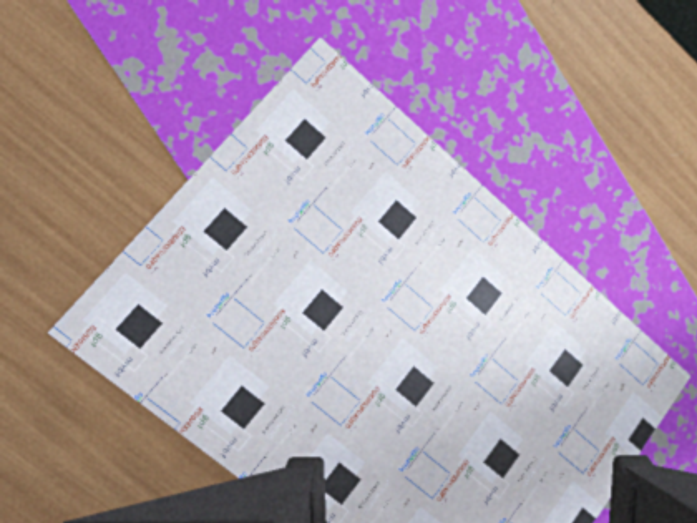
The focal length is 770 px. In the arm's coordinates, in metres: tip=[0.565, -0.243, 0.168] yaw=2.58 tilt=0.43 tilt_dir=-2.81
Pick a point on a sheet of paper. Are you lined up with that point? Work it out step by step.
Sheet of paper: at (379, 341)
Where the gripper would land: (302, 419)
Gap right in the image ≈ 0.041 m
Gap up in the image ≈ 0.041 m
Image right, in the arm's axes = (cos(yaw), sin(yaw)) = (cos(2.58), sin(2.58)) = (-0.846, 0.533)
Image up, in the arm's axes = (-sin(yaw), cos(yaw)) = (-0.533, -0.846)
Move = gap right × image right + gap up × image up = 0.041 × (-0.846, 0.533) + 0.041 × (-0.533, -0.846) = (-0.057, -0.013) m
New position = tip + move = (0.565, -0.243) + (-0.057, -0.013) = (0.508, -0.256) m
Length of the move = √((-0.057)² + (-0.013)²) = 0.058 m
Lined up (within 0.02 m)? 0.058 ≥ 0.02, so no
